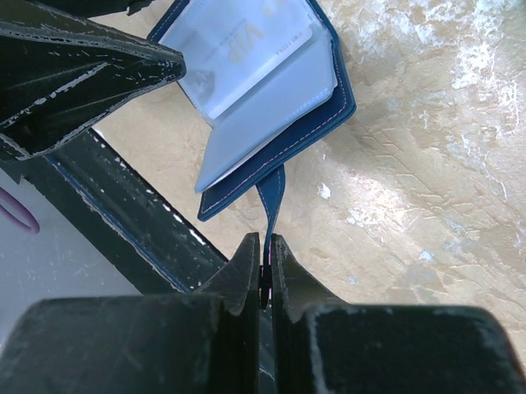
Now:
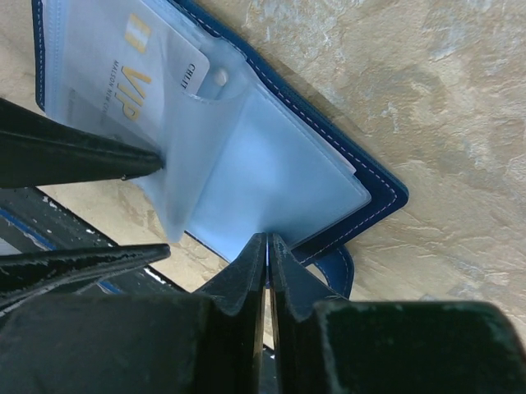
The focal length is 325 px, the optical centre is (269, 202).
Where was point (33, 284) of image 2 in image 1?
moved
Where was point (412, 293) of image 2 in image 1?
[415, 249]
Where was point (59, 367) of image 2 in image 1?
on the gripper
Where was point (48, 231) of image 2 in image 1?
[103, 189]
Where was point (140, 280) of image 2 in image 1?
[180, 241]
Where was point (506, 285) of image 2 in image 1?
[478, 240]
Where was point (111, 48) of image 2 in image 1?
[258, 48]
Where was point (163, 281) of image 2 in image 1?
[203, 243]
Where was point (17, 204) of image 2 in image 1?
[82, 162]
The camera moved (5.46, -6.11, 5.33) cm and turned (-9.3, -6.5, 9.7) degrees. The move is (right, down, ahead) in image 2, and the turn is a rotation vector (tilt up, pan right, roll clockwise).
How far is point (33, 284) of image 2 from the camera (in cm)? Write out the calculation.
Match in image 1: it moved, so can't triangulate
Estimated depth ≈ 9.6 cm
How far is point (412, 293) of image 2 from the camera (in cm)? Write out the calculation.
Match in image 1: (415, 249)
Lens distortion: small
Without the rotation = (415, 249) rotated by (9.3, 6.5, -9.7) degrees = (463, 167)
Parallax in y = 167 - 293 = -126 px
Pixels from centre = 167 - 202 = -35 px
Depth = (focal length · move down - pixels from centre · move ahead) / parallax = (325 · (-6.11) - (-35) · 5.33) / (-126) = (-1985.75 - (-186.55)) / (-126) = -1799.2 / (-126) = 14.3 cm
